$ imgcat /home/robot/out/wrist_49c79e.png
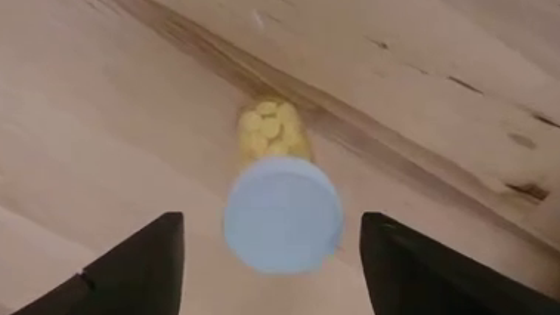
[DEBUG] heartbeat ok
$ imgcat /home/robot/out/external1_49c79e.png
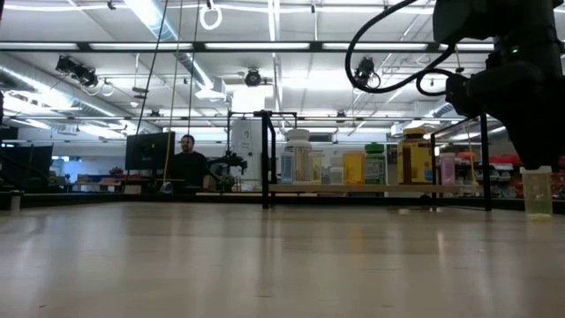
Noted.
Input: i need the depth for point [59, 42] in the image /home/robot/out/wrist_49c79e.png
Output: The depth is 0.146 metres.
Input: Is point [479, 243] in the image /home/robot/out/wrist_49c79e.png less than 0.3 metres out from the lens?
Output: Yes
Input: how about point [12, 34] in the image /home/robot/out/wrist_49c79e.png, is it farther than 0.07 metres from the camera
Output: Yes
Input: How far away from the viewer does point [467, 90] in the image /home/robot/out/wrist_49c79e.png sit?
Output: It's about 0.161 metres away.
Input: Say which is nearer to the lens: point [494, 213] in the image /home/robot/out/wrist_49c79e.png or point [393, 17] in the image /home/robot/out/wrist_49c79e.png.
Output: Point [393, 17] in the image /home/robot/out/wrist_49c79e.png is in front.
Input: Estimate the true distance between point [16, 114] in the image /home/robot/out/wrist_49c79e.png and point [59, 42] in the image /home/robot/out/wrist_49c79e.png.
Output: roughly 0.031 metres
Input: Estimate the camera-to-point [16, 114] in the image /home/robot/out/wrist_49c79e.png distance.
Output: It's roughly 0.154 metres from the lens.
